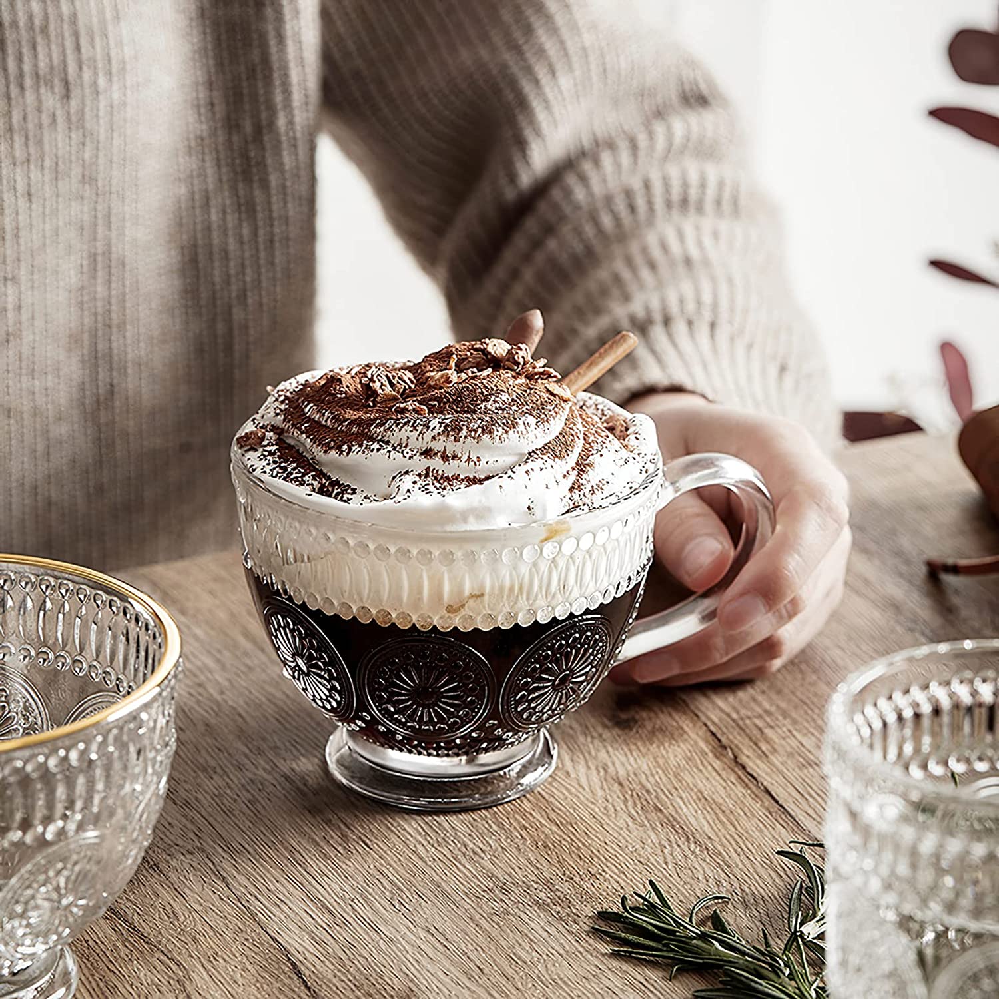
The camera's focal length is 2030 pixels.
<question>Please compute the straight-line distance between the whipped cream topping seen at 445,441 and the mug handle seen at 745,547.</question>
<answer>Around 125mm</answer>
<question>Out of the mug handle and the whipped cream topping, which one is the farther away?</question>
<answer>The mug handle</answer>
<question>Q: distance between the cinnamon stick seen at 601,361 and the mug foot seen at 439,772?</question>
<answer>Around 123mm</answer>
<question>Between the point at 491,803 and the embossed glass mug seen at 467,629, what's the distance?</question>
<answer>Around 58mm</answer>
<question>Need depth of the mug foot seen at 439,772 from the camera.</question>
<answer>Around 548mm</answer>
